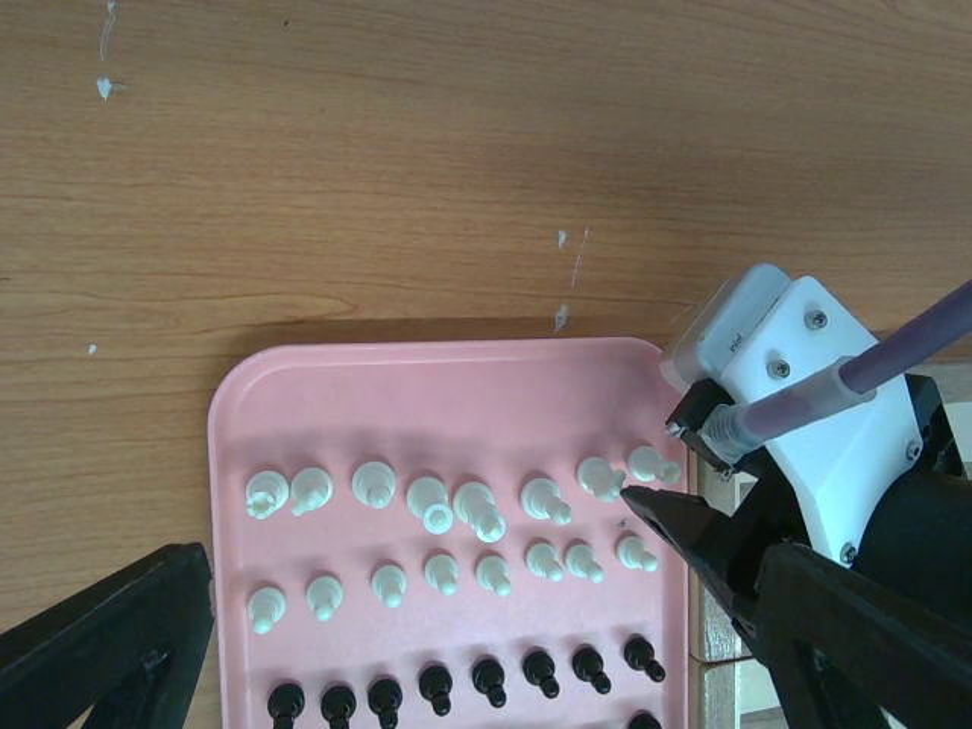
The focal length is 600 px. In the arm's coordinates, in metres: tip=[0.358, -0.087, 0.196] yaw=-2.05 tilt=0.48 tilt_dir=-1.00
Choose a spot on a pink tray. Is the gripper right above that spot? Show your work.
Pink tray: at (501, 413)
Going straight down, the gripper lands at: (385, 436)
Gap right in the picture ≈ 0.055 m
Gap up in the picture ≈ 0.009 m
Picture right, in the arm's axes = (cos(yaw), sin(yaw)) = (cos(-2.05), sin(-2.05)) = (-0.461, -0.887)
Picture up, in the arm's axes = (-sin(yaw), cos(yaw)) = (0.887, -0.461)
Move = gap right × picture right + gap up × picture up = 0.055 × (-0.461, -0.887) + 0.009 × (0.887, -0.461) = (-0.017, -0.053) m
Goal = tip + move = (0.358, -0.087) + (-0.017, -0.053) = (0.341, -0.140) m
Length of the move = √((-0.017)² + (-0.053)²) = 0.056 m
Lined up (within 0.02 m)? 0.056 ≥ 0.02, so no
